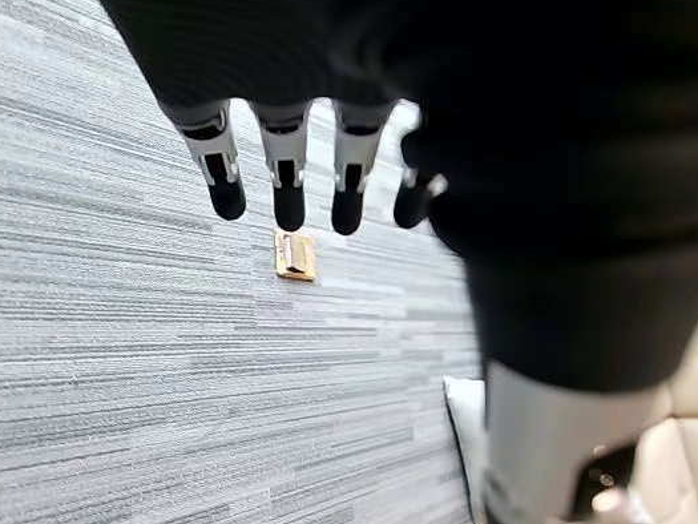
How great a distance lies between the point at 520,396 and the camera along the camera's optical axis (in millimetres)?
61

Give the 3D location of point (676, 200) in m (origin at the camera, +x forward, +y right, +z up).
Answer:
(0.048, 0.037, 0.007)

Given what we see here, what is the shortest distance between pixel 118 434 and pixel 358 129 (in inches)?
24.97

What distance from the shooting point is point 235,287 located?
77.7 centimetres

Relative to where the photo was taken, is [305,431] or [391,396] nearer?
[305,431]

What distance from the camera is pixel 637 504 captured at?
3.254 ft

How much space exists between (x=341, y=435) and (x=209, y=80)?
0.87 meters

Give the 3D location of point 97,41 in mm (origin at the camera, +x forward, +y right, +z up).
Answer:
(711, -411, 358)

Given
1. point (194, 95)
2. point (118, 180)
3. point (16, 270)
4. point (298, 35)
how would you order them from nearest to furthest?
point (298, 35) < point (194, 95) < point (16, 270) < point (118, 180)

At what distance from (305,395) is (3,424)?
0.47 metres

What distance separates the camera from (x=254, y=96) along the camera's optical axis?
0.307ft

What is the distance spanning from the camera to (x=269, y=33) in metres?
0.07

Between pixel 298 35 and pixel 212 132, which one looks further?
pixel 212 132

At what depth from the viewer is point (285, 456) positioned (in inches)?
29.80

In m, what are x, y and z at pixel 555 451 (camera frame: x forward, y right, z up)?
(0.060, 0.031, -0.029)

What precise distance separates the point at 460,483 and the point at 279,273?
2.543ft

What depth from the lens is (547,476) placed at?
0.06 metres

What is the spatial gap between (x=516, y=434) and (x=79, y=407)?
65.6cm

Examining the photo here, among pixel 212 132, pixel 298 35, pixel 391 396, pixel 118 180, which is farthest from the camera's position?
pixel 391 396

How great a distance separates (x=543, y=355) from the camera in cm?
5.7

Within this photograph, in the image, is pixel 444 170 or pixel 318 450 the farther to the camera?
pixel 318 450

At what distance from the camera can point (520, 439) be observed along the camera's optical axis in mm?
64

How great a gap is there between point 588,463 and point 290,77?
86mm
